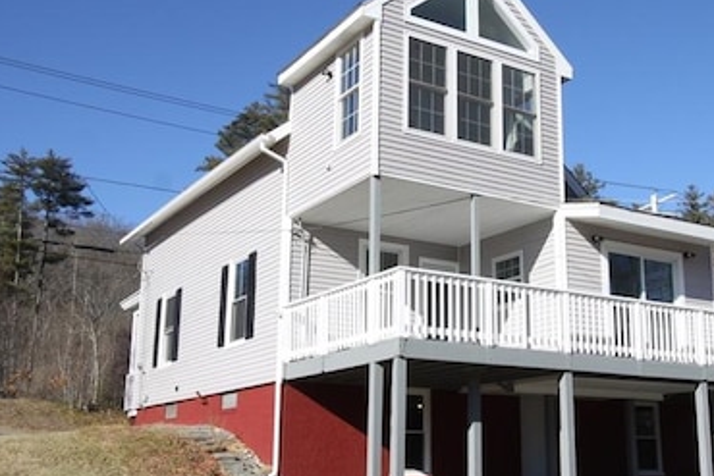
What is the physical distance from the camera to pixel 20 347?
156 feet

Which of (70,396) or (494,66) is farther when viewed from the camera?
(70,396)

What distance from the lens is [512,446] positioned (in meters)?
17.5

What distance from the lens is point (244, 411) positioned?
16804 millimetres

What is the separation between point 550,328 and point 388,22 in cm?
594

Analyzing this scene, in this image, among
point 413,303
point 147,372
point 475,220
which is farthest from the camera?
point 147,372

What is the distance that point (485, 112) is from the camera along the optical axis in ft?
54.2

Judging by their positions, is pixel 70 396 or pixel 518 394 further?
pixel 70 396

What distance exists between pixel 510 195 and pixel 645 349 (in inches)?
147

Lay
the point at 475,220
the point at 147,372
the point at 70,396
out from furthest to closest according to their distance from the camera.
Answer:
1. the point at 70,396
2. the point at 147,372
3. the point at 475,220

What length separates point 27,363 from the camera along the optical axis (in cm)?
4596

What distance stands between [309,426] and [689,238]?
8.91 metres

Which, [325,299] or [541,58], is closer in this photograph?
[325,299]

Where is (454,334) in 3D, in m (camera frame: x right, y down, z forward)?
(1.43, 1.41, 13.04)

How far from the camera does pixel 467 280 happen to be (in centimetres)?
1342

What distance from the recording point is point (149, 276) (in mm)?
23869

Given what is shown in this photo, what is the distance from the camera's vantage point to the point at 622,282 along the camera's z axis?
1784 centimetres

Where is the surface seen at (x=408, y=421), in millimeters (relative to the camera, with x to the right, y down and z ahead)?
(956, 3399, 16579)

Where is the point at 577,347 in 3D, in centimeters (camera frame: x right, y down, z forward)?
(355, 177, 1412)

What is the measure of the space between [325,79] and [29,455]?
8.14 metres

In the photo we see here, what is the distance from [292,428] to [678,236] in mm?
8889

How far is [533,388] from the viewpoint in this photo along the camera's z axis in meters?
15.7

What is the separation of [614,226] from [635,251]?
1120 millimetres
